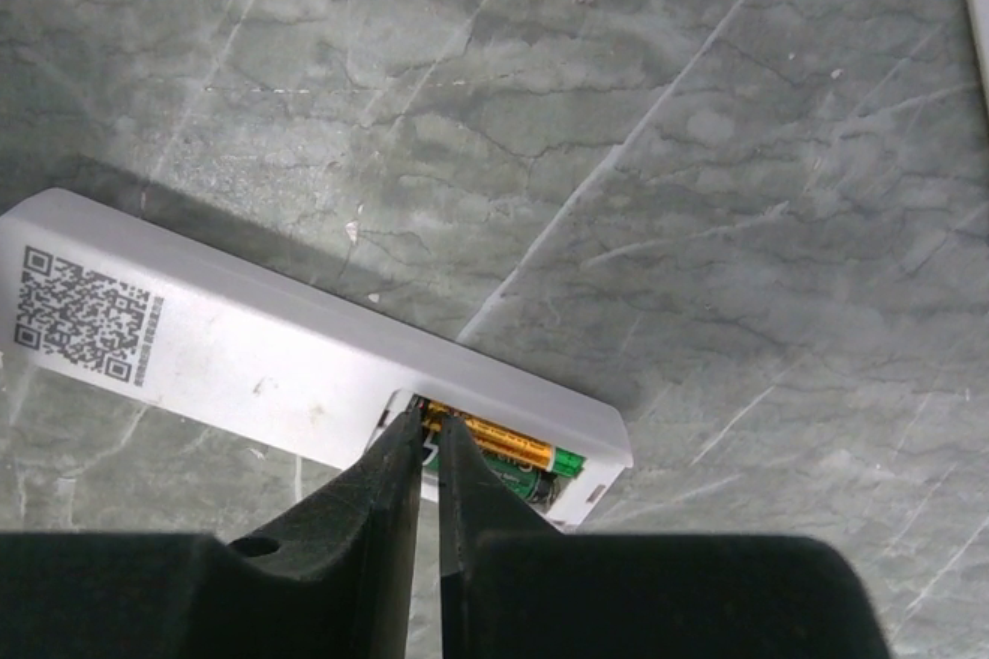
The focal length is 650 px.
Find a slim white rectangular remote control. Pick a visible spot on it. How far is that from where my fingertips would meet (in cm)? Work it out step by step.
Where the fingertips would meet: at (428, 427), depth ~ 14.9 cm
Slim white rectangular remote control: at (258, 357), depth ~ 14.2 cm
Forward = object depth - fingertip depth = 14.2 - 14.9 = -0.7 cm
Right of the fingertips ~ -3.7 cm
Down from the fingertips ~ -1.6 cm
Total distance = sqrt(forward**2 + right**2 + down**2) = sqrt((-0.7)**2 + (-3.7)**2 + (-1.6)**2) = 4.1 cm
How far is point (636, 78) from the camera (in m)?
0.131
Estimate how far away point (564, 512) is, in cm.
16.8
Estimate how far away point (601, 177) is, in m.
0.141
